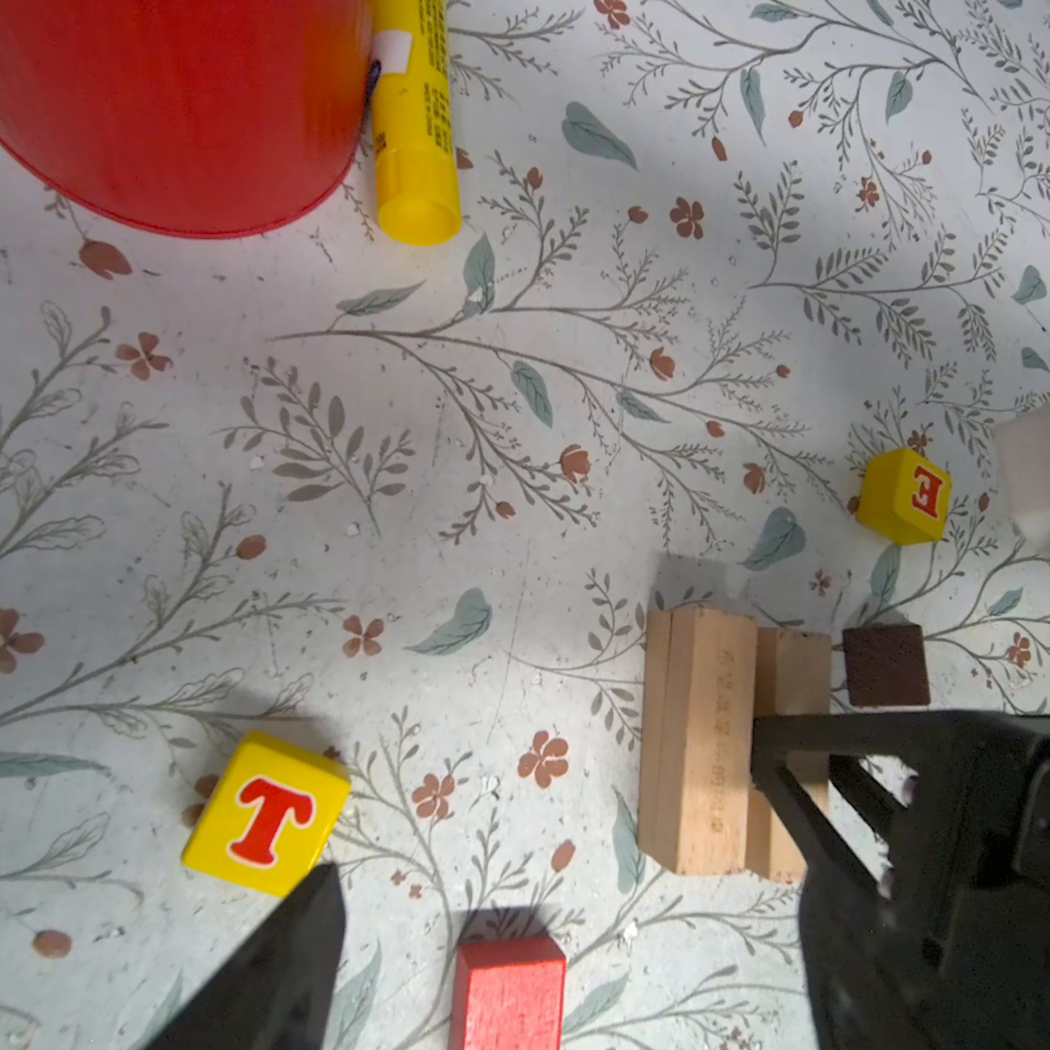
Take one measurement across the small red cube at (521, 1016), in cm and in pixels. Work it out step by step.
True size ≈ 3.2 cm
Endpoints: (452, 1011), (561, 1019)
Size in the image = √((561 − 452)² + (1019 − 1011)²) = 109 px
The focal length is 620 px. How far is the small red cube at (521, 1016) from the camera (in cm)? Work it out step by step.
Distance = focal length × true size ÷ size in the image = 620 × 3.2 ÷ 109 = 18.2 cm
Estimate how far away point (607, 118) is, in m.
0.237
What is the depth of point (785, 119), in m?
0.274
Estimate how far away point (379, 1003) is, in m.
0.174
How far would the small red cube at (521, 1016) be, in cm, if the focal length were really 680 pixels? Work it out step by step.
Distance = focal length × true size ÷ size in the image = 680 × 3.2 ÷ 109 = 20.0 cm
